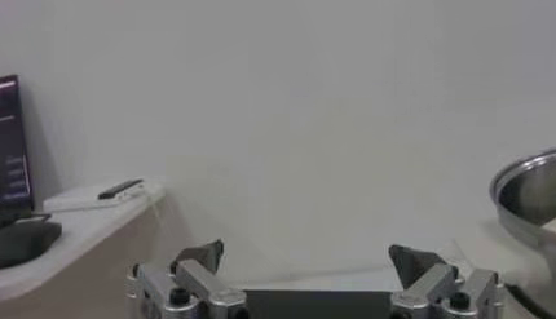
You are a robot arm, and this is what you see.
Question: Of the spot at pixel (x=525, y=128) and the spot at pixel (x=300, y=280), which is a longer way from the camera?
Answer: The spot at pixel (x=300, y=280) is the more distant one.

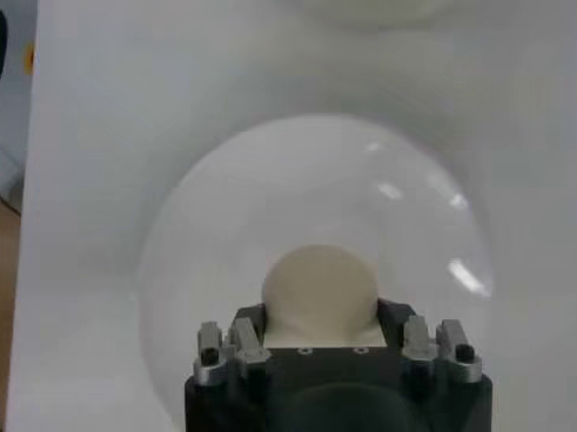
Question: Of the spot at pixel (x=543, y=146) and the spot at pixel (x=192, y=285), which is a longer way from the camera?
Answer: The spot at pixel (x=543, y=146) is the more distant one.

